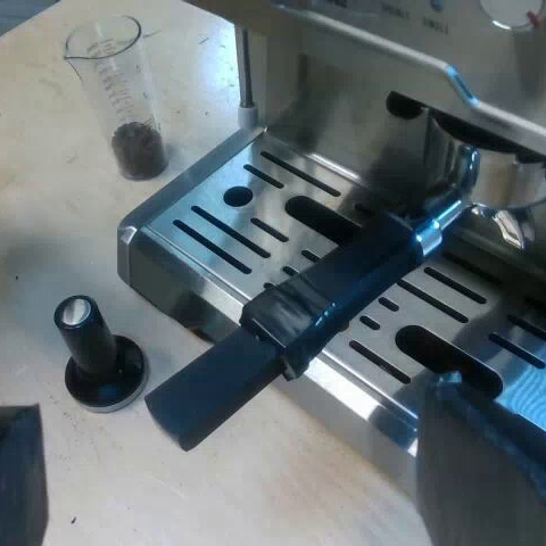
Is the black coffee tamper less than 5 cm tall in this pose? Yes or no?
no
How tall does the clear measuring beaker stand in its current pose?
11.4 cm
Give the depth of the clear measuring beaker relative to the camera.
45.0 cm
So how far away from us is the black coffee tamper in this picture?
41.1 cm
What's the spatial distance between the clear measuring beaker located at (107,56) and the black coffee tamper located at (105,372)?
20.3 cm
